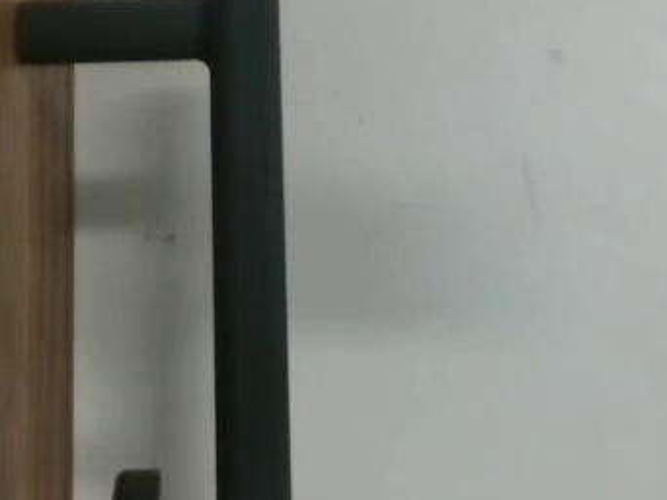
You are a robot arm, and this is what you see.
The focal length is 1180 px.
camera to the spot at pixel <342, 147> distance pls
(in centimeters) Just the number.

32.5

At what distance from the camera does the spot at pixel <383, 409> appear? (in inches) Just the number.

12.3

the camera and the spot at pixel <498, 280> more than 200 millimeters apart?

yes

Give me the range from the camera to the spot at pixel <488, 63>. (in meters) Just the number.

0.328

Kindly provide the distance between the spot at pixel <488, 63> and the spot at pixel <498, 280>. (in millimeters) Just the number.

60

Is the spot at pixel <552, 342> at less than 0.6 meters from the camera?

yes

